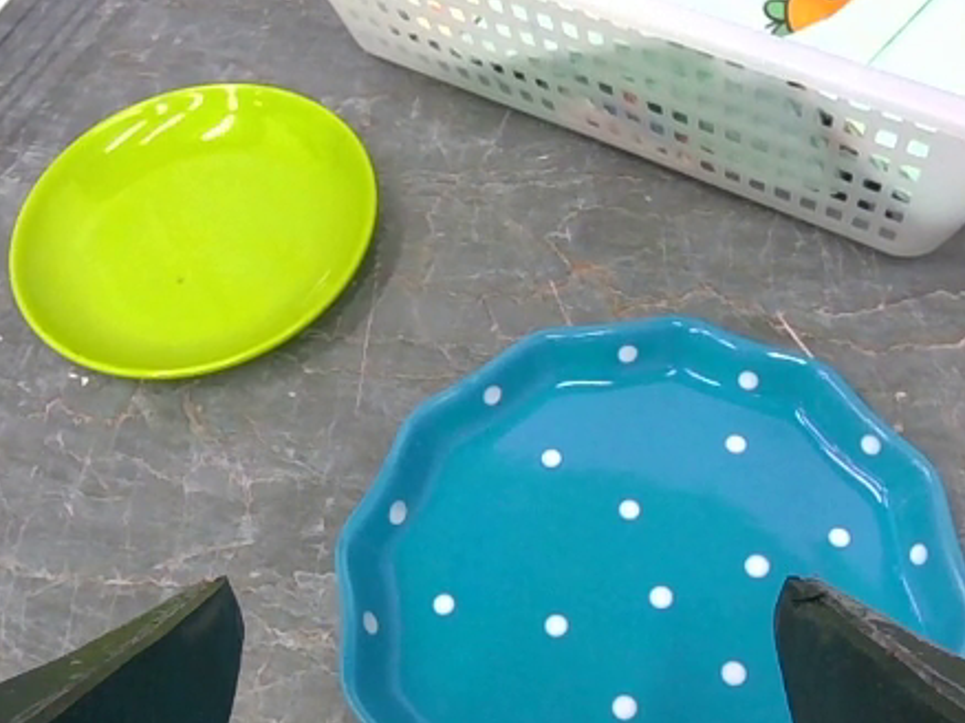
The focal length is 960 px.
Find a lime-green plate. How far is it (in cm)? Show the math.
Position in the image: (199, 214)
Opposite edges: (19, 301), (369, 161)
Size in the image = √((369 − 19)² + (301 − 161)²) = 377 px
Actual size ≈ 14.9 cm
Distance from the camera = focal length × actual size / size in the image = 960 × 14.9 / 377 = 37.9 cm
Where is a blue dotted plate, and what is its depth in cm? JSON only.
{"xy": [653, 466], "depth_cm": 32.8}
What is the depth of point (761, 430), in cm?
33.0
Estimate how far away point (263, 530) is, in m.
0.340
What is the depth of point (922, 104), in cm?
26.8
